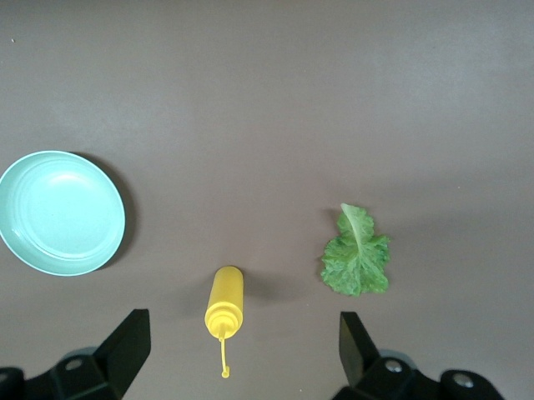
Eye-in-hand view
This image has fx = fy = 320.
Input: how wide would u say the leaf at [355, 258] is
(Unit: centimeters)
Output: 10.7 cm
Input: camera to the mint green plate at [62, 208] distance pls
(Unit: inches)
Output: 20.1 in
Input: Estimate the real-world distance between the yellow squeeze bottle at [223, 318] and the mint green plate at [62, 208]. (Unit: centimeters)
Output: 32.5 cm
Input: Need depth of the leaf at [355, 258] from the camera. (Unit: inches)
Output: 20.2 in
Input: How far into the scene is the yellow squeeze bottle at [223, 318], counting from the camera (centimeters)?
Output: 39.4 cm
